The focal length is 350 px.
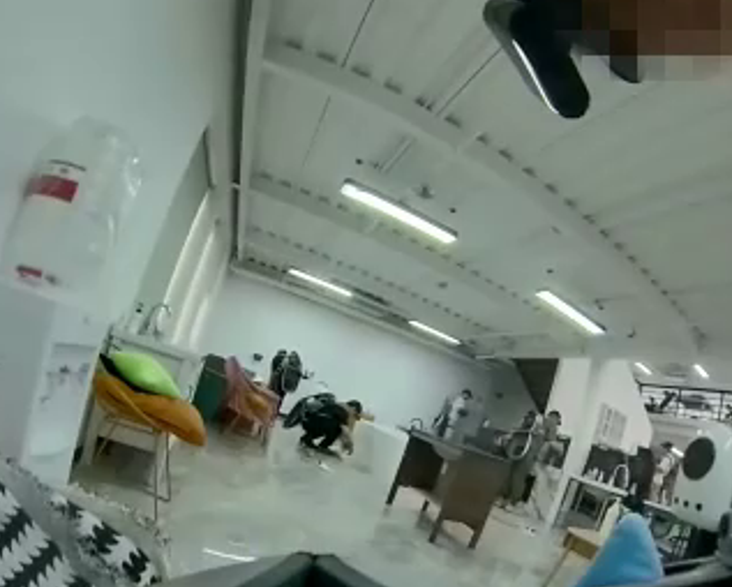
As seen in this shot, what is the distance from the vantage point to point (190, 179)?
2810 millimetres

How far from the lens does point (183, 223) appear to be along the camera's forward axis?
119.22 inches

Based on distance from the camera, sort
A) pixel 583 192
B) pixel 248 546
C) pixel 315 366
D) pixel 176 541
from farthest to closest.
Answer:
pixel 315 366
pixel 583 192
pixel 248 546
pixel 176 541

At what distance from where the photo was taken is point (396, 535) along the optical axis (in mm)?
2029

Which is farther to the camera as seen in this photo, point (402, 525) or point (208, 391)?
point (208, 391)

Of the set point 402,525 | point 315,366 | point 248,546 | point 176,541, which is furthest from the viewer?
point 315,366

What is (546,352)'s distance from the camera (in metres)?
4.950

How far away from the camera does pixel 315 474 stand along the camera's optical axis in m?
2.949

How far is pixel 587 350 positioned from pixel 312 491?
4354 millimetres

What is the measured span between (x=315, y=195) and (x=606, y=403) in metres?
4.872

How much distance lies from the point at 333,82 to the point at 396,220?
201.7 centimetres

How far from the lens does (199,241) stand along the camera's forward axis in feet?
12.409

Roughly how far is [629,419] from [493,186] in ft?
14.032

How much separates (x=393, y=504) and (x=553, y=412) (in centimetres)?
297.2

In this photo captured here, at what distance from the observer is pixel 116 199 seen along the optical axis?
2.692ft

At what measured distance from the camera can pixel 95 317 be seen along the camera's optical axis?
2.590ft

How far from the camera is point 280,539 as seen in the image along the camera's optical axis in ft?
4.658

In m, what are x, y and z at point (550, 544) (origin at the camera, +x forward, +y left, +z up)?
(2.950, -2.101, -2.503)

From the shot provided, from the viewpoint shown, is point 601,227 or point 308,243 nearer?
point 601,227

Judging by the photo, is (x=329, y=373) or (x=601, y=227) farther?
(x=329, y=373)

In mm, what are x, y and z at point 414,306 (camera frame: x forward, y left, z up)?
(5194, -710, -174)

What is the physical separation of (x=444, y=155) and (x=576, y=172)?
101.3 cm

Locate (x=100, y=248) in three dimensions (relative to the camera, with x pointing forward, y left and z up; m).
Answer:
(0.799, 0.700, 0.159)
